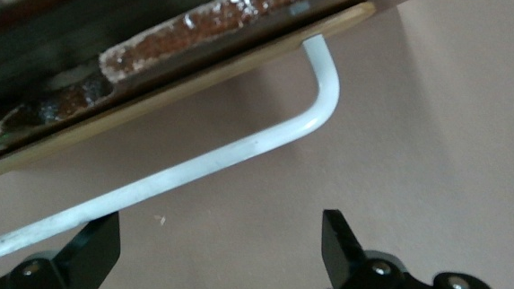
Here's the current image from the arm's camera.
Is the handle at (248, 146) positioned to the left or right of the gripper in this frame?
right
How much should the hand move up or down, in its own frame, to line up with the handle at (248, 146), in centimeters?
4.8 cm up
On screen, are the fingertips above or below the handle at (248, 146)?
below
